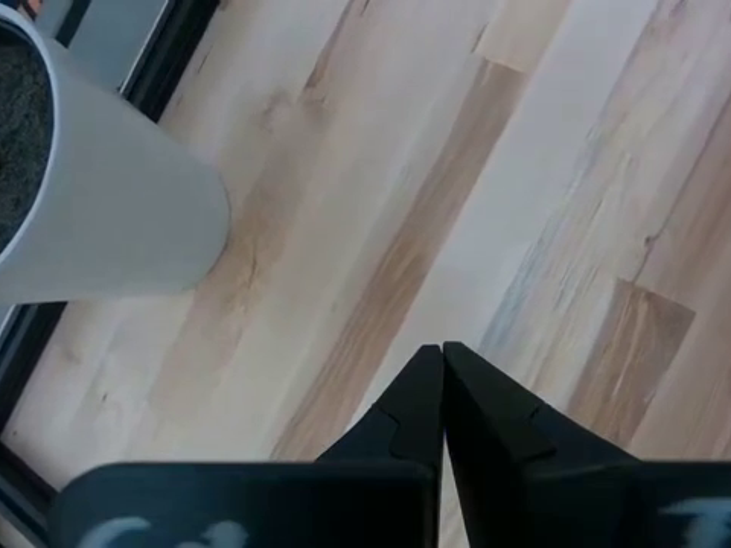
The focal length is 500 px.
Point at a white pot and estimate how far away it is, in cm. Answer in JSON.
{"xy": [122, 230], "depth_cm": 22.6}
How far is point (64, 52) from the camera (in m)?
0.205
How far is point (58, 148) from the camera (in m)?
0.181
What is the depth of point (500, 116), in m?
0.279
